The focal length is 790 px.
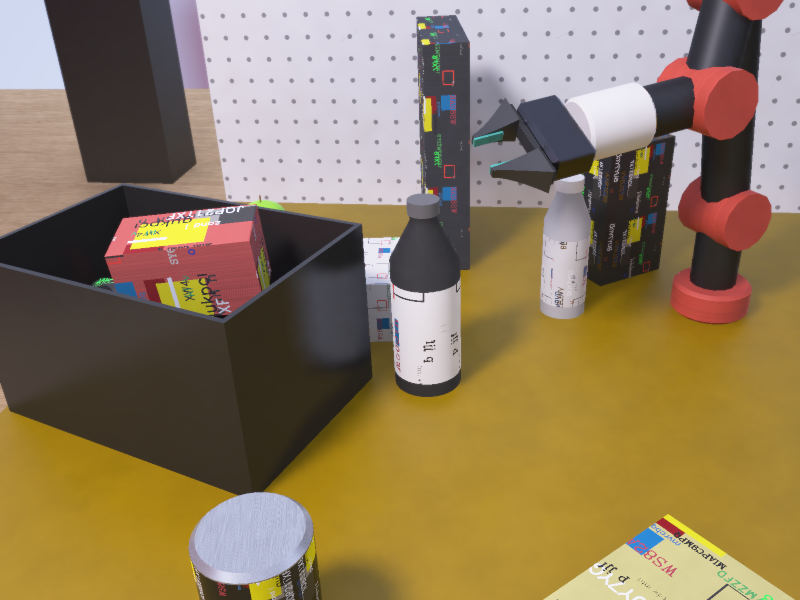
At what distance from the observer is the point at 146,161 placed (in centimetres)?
369.3

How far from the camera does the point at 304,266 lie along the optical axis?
65.4cm

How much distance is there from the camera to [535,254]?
3.443 feet

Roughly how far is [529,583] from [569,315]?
0.390m

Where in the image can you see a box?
(446,123)

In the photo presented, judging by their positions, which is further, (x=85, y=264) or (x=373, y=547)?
(x=85, y=264)

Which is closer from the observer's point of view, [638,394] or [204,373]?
[204,373]

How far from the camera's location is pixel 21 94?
5.524 meters

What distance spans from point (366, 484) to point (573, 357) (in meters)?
0.280

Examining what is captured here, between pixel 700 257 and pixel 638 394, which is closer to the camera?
pixel 638 394

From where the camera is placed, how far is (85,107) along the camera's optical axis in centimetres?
361.2

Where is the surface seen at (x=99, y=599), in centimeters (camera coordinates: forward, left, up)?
(56.9, 21.7, -21.6)

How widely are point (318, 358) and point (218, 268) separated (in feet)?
0.386

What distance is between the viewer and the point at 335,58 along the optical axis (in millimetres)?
1226

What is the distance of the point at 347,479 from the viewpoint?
67.2 cm

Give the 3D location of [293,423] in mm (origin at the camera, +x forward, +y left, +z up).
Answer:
(685, 93, -107)

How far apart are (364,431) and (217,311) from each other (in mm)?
173

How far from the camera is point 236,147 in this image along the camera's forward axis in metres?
1.322
